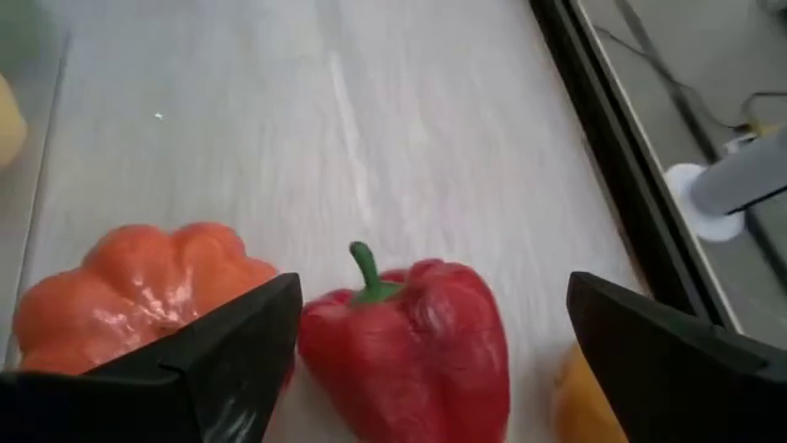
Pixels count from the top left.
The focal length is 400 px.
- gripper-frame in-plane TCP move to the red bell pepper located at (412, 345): Left 6 mm, down 20 mm.
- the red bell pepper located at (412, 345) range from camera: 120 mm.
